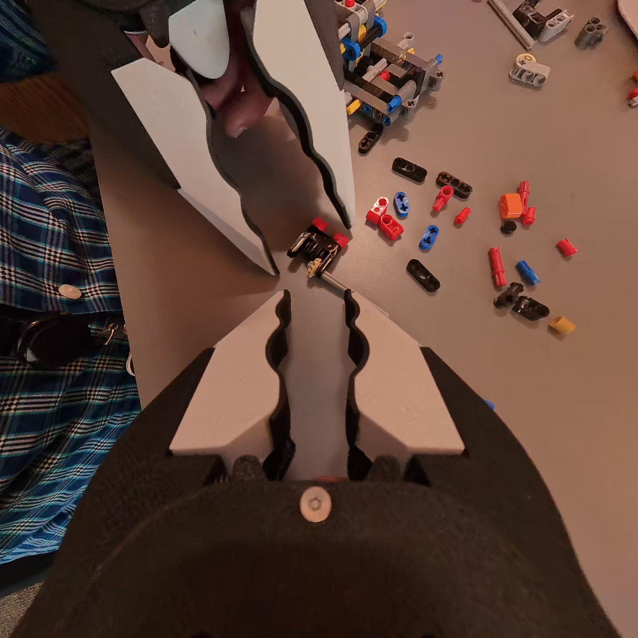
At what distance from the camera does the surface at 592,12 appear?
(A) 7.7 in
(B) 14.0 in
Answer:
A
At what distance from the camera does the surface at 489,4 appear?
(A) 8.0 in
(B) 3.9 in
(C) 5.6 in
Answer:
A
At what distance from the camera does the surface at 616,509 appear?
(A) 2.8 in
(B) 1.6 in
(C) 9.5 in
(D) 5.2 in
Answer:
D
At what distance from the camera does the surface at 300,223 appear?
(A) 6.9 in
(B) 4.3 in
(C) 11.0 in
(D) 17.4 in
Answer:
A
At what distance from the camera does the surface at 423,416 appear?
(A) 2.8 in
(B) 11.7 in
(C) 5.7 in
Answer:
A
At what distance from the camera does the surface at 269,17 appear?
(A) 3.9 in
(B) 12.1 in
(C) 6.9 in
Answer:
A
